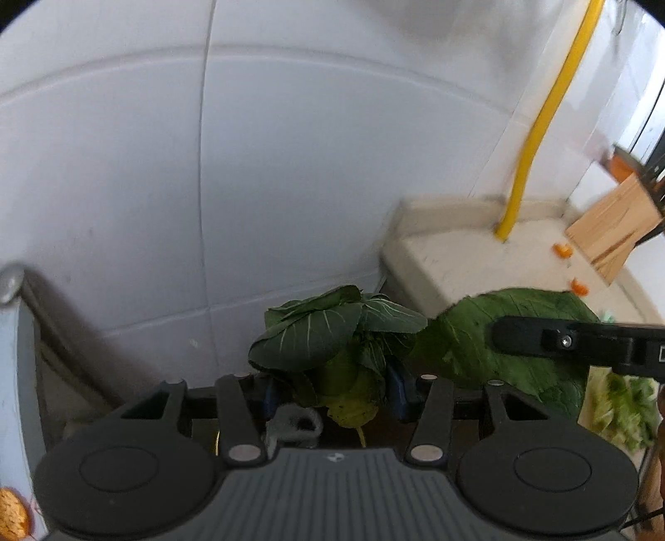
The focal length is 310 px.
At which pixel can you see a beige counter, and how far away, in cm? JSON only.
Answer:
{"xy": [465, 253], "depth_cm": 33.8}

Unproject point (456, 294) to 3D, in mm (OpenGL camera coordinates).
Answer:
(117, -7, -289)

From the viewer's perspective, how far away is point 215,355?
0.360 m

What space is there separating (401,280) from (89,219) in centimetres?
30.5

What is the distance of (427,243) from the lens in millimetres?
329

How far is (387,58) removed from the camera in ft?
0.552

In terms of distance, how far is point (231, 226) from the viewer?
229 millimetres

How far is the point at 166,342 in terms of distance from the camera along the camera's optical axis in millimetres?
298

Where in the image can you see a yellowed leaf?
(353,409)

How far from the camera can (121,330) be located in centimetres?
24.8

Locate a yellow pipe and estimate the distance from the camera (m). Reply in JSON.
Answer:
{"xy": [540, 124], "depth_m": 0.287}

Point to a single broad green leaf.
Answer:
(478, 328)

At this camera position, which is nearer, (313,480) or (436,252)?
(313,480)

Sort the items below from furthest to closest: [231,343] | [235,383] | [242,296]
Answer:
[231,343], [242,296], [235,383]

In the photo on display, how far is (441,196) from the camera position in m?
0.327

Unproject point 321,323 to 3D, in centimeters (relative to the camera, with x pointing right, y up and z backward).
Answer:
(-0.5, -1.3, -11.2)

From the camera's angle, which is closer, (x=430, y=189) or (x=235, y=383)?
(x=235, y=383)

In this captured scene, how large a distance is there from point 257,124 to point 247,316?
213 mm

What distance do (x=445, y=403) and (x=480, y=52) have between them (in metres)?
0.272

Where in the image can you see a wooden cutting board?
[614, 227]

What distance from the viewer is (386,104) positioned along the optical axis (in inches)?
7.93

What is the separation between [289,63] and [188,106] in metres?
0.064

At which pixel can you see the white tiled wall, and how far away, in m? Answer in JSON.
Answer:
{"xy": [146, 187], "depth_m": 0.166}
